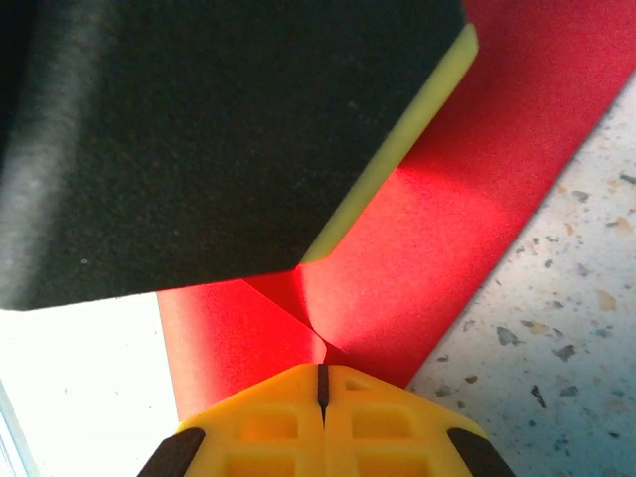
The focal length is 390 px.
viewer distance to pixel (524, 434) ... 2.9 in
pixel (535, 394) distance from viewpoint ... 2.9 in
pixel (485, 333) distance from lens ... 3.1 in
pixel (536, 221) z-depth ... 2.8 in
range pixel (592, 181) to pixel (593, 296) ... 0.8 in
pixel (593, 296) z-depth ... 2.6 in
